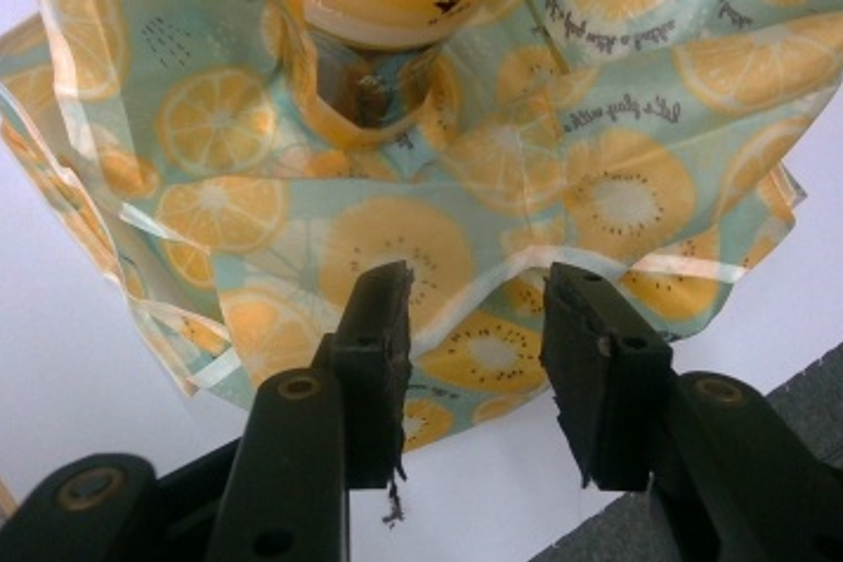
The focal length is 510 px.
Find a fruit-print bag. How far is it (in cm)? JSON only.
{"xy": [603, 126], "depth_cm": 16.6}
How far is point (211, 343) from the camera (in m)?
0.191
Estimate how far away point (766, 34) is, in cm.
15.2
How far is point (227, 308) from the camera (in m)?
0.154
